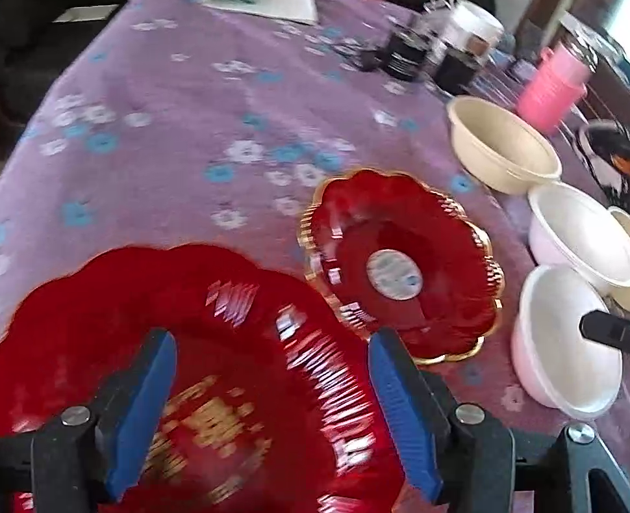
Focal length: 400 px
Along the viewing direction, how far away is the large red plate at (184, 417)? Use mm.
About 190 millimeters
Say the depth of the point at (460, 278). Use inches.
About 11.9 inches
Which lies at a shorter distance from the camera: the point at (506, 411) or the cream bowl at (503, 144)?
The point at (506, 411)
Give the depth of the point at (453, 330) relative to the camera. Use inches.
About 10.6 inches
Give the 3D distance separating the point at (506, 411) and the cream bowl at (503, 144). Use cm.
About 32.6 centimeters
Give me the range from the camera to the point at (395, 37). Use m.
About 0.462 meters
